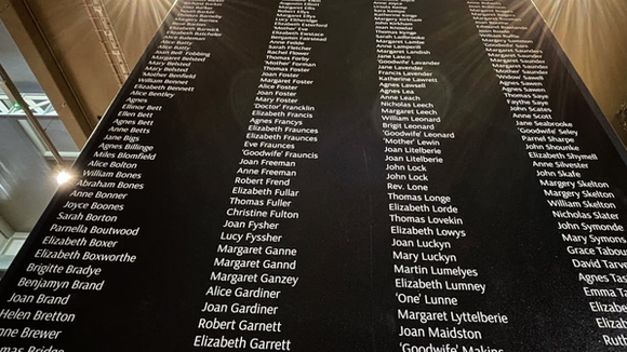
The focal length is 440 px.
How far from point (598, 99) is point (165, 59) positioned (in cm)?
235

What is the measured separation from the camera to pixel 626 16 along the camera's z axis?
7.40ft

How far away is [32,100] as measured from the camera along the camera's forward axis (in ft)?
21.3

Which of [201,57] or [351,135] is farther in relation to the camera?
[201,57]

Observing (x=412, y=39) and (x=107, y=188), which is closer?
(x=107, y=188)

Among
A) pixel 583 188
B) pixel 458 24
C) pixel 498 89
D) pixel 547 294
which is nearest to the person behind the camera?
pixel 547 294

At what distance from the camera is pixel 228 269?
3.21ft

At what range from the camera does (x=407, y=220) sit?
1062mm

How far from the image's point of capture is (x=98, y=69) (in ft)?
9.50

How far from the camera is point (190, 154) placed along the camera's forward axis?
121cm

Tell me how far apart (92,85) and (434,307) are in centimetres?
278

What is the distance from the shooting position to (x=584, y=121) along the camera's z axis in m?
1.28

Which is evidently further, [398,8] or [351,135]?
[398,8]

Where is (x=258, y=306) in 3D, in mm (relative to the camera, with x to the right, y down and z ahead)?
(-110, 266, 913)

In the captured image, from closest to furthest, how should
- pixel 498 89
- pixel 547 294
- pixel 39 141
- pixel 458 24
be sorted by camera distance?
pixel 547 294 < pixel 498 89 < pixel 458 24 < pixel 39 141

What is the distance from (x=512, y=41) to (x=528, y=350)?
45.2 inches

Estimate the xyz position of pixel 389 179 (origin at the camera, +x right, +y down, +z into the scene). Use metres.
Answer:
(0.20, 0.01, 1.15)

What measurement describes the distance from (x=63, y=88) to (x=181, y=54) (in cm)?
175

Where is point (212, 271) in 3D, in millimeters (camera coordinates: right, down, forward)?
(-216, 207, 970)

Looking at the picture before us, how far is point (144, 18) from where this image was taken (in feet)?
9.00

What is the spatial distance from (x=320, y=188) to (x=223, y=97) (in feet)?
1.56

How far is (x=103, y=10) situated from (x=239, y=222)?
221cm

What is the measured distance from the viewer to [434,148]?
1.23 meters
